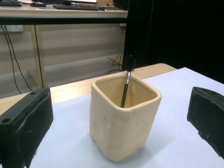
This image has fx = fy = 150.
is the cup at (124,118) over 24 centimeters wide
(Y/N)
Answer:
N
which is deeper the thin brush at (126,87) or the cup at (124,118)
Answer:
The thin brush
